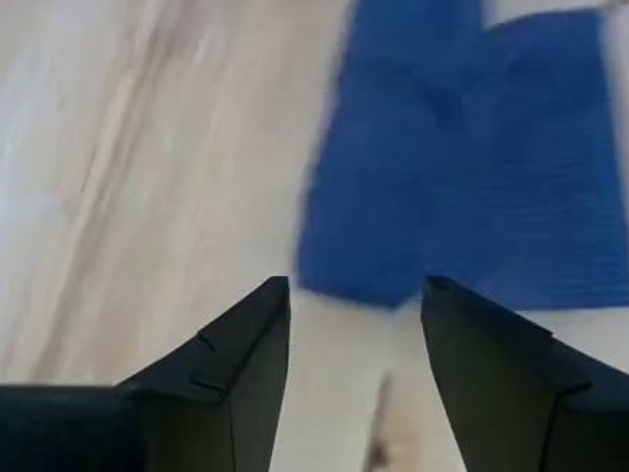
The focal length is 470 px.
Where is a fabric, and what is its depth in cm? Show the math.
Position in the image: (467, 192)
Endpoints: (327, 132), (613, 139)
Size in the image = sqrt((613 - 327)^2 + (139 - 132)^2) = 286 px
Actual size ≈ 10.0 cm
Distance = focal length * actual size / size in the image = 470 * 10.0 / 286 = 16.4 cm
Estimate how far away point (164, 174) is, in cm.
18.4
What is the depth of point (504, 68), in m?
0.17
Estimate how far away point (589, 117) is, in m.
0.16
